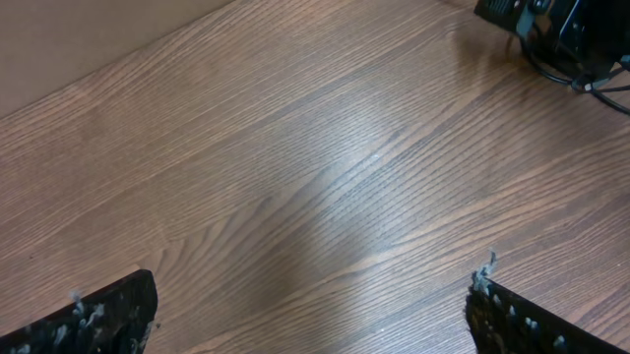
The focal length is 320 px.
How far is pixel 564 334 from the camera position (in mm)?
61

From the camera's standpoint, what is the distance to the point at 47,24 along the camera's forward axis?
0.336m

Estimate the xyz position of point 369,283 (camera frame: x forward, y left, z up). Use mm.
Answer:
(383, -64, -127)

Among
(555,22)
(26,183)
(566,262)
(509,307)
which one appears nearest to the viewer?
(509,307)

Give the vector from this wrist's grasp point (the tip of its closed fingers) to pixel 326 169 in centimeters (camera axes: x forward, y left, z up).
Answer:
(30.2, -1.4, 4.3)

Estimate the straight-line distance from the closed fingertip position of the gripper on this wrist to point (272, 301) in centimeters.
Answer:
31.7

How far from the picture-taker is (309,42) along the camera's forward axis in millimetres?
414

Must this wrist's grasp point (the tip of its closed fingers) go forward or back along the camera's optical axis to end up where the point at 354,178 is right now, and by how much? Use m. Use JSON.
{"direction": "forward", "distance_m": 0.300}

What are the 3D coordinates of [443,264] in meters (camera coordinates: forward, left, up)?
(0.381, -0.152, -0.104)

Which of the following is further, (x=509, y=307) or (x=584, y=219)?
(x=584, y=219)

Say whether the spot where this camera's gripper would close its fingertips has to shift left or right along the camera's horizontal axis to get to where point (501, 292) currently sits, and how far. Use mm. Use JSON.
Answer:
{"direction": "right", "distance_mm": 48}

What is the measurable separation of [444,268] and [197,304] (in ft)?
0.990

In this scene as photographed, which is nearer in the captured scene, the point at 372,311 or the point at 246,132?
the point at 372,311

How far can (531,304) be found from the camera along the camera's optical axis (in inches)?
2.88

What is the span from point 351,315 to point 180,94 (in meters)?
0.351

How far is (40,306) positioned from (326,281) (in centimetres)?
35.9

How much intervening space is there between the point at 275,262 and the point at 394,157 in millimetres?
194

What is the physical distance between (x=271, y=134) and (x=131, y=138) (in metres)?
0.183

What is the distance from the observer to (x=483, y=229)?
1.256ft

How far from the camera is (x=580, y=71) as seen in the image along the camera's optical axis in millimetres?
322

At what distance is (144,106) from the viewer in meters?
0.415

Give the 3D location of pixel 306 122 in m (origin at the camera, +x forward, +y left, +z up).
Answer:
(0.404, 0.012, 0.070)

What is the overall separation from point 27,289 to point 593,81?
707 mm

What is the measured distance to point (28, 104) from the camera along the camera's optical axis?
16.61 inches

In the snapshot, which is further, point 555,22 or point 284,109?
point 284,109

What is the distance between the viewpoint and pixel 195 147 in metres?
0.407

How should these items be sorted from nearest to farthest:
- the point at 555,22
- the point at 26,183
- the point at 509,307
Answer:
the point at 509,307
the point at 555,22
the point at 26,183
